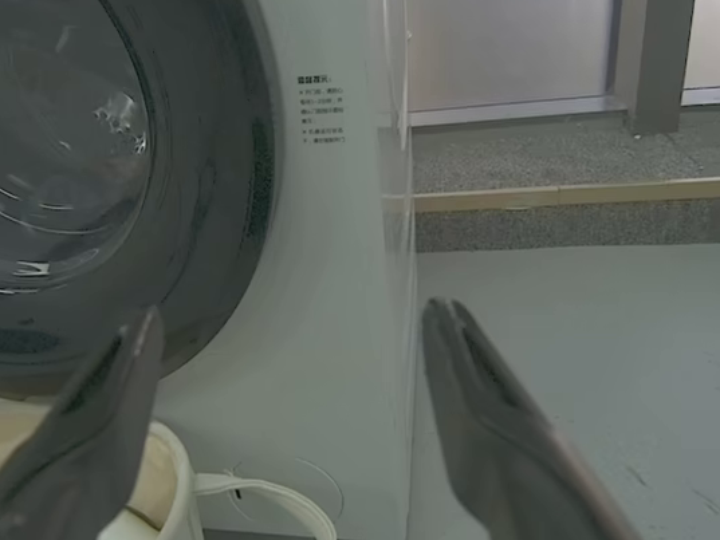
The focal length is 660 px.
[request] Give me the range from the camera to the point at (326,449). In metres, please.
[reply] 0.607 m
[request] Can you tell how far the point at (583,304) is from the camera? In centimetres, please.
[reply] 107.4 cm
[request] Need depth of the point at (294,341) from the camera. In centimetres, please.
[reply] 55.0 cm
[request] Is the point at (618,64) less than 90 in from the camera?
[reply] yep
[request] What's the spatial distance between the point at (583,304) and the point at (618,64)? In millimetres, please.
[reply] 577 mm
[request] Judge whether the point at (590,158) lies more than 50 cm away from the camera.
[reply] yep
